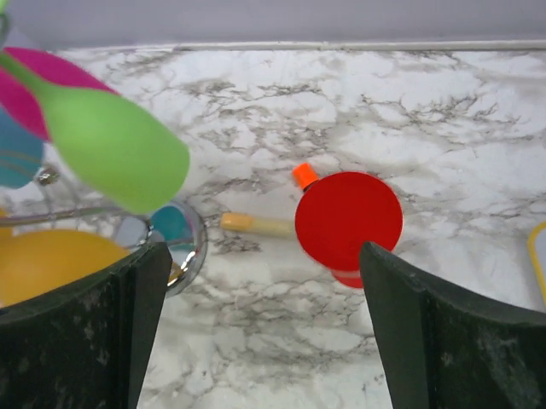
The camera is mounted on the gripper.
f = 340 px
Question: From this vantage point, how far off is the spot at <284, 55>?
Answer: 21.3 inches, roughly.

Question: Tell me how far into the scene the spot at <522, 277> sits, measured from the camera.
Answer: I'd say 14.2 inches.

Question: distance from camera to the spot at <16, 92>?
Answer: Roughly 10.5 inches.

